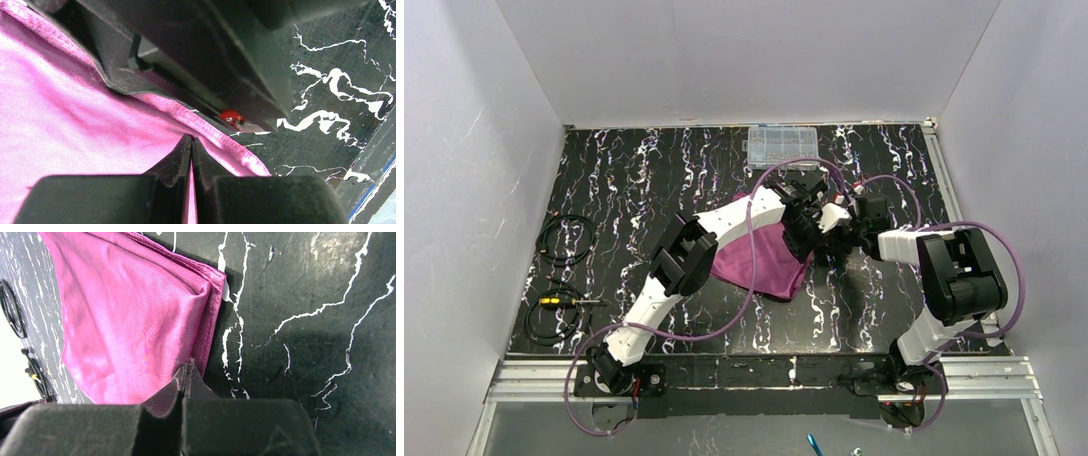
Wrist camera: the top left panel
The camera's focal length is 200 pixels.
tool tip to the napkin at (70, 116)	3 in
